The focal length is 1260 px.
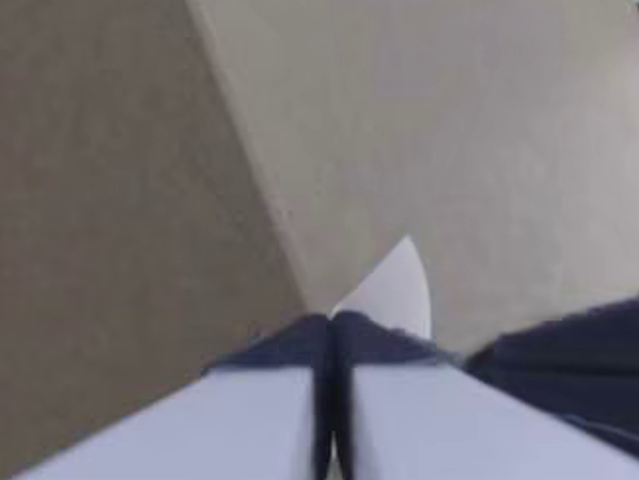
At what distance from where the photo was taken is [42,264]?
0.620 ft

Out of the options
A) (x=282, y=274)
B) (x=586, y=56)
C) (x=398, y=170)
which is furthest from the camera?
(x=586, y=56)

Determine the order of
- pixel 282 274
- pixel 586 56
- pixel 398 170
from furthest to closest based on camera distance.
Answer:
1. pixel 586 56
2. pixel 398 170
3. pixel 282 274

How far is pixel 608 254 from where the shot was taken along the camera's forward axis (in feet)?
1.065

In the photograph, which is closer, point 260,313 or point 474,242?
point 260,313

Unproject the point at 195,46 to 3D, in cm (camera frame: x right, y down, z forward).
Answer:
(-1.7, -2.7, 17.8)

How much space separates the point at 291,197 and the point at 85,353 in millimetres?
39

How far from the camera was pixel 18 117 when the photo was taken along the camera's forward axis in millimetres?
190

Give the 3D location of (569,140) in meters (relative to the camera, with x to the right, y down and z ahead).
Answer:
(0.067, -0.027, 0.339)

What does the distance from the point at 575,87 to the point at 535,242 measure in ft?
0.377

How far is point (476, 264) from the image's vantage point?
0.235 metres

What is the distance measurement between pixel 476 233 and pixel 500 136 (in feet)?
0.155

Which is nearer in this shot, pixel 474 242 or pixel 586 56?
pixel 474 242

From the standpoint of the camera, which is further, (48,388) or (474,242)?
(474,242)

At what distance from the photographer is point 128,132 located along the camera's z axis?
7.16 inches

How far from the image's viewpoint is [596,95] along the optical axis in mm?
397

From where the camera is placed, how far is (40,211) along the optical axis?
189 mm

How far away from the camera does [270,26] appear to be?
197 mm

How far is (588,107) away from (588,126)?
0.044 feet

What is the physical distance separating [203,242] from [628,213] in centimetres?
21.7

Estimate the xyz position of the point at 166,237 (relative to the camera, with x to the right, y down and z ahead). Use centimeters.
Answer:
(-2.2, 0.0, 17.9)

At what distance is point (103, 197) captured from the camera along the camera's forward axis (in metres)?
0.184
